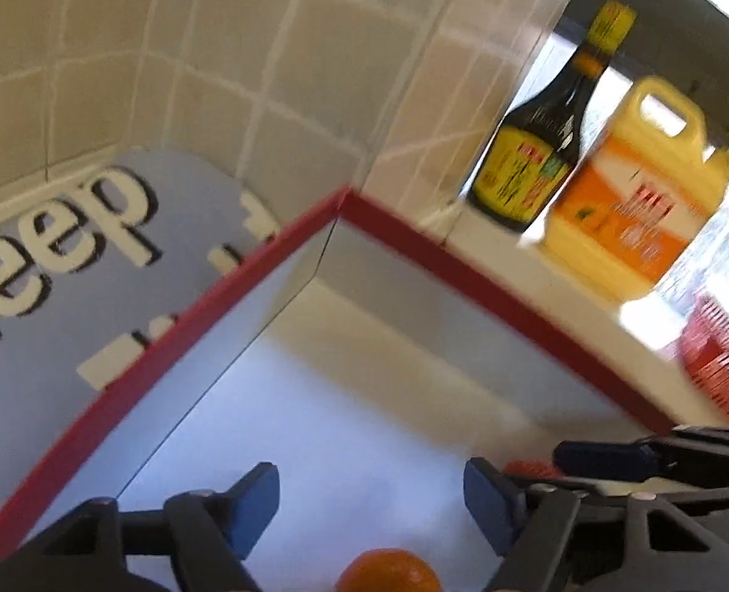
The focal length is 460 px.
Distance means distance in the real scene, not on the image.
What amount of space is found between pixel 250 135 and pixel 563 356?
0.218 metres

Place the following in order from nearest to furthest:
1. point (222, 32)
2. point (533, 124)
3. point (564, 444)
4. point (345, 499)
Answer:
point (345, 499) < point (564, 444) < point (222, 32) < point (533, 124)

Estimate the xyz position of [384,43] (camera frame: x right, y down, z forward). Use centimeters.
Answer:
(0.9, -12.5, 19.9)

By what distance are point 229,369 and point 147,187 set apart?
129 millimetres

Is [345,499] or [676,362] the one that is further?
[676,362]

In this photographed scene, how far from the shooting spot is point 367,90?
0.703 feet

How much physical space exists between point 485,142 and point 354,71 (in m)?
0.257

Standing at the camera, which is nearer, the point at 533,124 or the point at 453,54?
the point at 453,54

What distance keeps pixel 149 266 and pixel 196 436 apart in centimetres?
10.6

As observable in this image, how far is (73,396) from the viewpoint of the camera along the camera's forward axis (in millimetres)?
180

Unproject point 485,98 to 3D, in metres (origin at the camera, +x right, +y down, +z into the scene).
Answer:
(0.094, -0.160, 0.333)

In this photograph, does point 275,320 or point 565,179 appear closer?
point 275,320

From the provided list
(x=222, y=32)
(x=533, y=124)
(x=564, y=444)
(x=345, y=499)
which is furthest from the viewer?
(x=533, y=124)

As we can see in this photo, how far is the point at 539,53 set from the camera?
378 mm

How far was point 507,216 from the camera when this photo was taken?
457mm

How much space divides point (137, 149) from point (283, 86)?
0.114 metres

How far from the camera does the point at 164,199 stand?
25.1 centimetres

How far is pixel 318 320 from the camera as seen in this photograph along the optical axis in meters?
0.252

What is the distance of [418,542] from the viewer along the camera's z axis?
0.183 m

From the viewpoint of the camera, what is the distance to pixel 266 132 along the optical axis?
25.2 cm

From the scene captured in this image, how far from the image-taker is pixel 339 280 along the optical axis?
0.861ft

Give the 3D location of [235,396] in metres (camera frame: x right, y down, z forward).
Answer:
(-0.060, 0.046, 0.203)

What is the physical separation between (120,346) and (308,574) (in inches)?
5.66
